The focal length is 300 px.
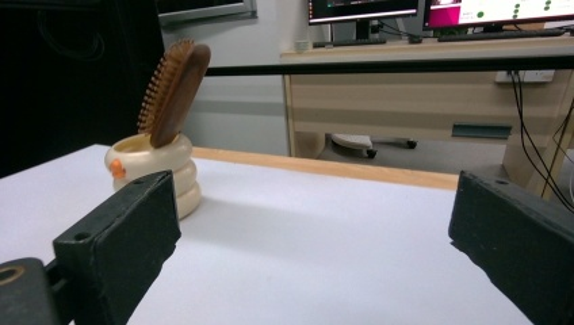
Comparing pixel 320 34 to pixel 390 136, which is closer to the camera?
pixel 390 136

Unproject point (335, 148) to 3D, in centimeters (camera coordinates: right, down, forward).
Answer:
(35.8, -10.2, 216.5)

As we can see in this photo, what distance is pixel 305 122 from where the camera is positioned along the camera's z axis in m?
1.61

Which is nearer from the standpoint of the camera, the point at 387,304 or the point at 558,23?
the point at 387,304

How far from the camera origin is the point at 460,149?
2004 mm

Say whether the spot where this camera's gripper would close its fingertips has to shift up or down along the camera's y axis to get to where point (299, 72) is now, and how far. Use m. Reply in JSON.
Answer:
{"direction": "up", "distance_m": 0.363}

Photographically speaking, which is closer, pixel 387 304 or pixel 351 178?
pixel 387 304

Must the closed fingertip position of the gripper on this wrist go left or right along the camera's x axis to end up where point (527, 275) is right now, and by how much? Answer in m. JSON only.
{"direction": "right", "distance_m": 0.047}

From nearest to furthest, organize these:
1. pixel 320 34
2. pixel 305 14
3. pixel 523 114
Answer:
pixel 523 114 < pixel 305 14 < pixel 320 34

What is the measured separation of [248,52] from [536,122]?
1309 millimetres

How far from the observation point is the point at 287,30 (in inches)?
59.64

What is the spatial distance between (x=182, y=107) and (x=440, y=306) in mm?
312

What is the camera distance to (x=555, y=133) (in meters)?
1.15

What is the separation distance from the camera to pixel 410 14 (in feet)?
4.92

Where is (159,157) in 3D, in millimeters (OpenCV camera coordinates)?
(-147, -5, 340)

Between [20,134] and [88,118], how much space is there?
0.907ft

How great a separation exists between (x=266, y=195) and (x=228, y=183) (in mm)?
79

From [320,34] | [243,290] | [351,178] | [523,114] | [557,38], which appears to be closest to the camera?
[243,290]

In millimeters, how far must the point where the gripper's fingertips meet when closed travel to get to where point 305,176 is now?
357

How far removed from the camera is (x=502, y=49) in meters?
1.07

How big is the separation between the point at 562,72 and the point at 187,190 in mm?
1377

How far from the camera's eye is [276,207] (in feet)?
1.28

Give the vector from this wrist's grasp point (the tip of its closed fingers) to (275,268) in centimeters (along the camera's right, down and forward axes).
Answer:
(-1.9, 9.9, 17.7)

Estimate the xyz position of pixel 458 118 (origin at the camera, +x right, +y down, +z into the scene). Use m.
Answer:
(0.759, -0.193, 1.290)

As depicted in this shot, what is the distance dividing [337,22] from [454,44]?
68.8cm

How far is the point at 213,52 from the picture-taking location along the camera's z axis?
1.59 metres

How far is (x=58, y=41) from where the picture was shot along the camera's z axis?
132.2 cm
